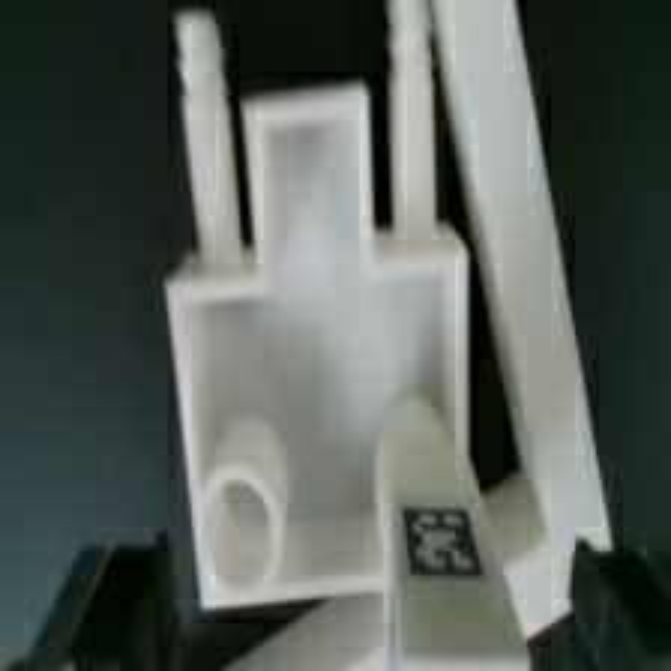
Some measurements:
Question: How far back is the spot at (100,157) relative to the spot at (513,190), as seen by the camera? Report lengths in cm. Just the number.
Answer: 2.6

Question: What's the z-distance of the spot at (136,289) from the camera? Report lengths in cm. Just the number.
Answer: 18.9

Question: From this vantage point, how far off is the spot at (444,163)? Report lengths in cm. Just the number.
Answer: 17.9

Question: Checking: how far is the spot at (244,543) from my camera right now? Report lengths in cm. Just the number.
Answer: 18.5

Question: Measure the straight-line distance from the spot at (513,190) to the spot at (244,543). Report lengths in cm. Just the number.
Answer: 12.3

